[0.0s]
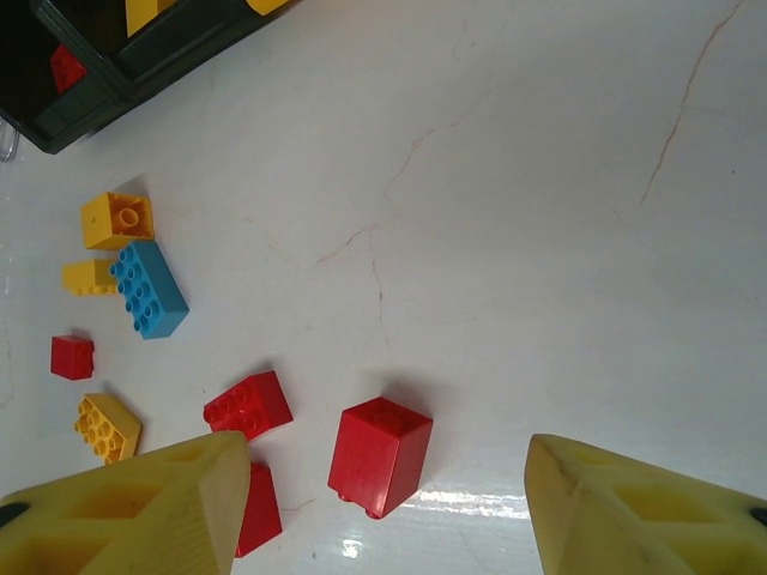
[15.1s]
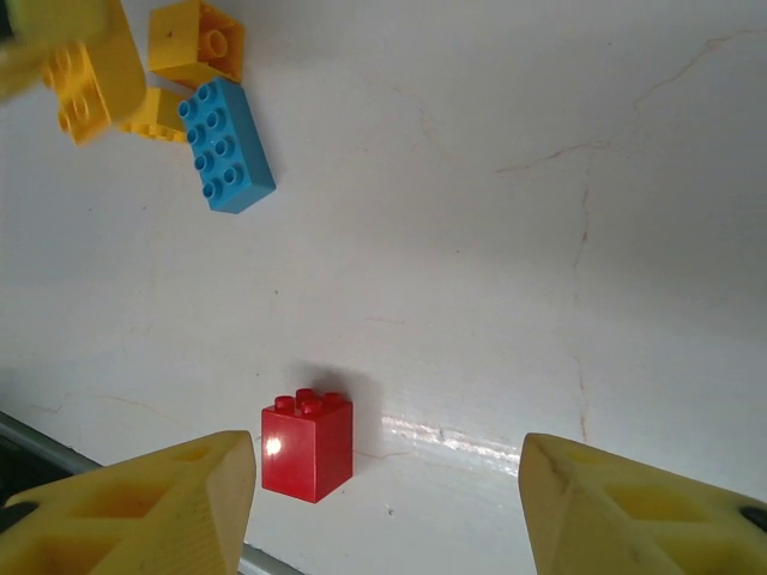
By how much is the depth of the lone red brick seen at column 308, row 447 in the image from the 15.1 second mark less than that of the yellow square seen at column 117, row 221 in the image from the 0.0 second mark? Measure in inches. 4.7 inches
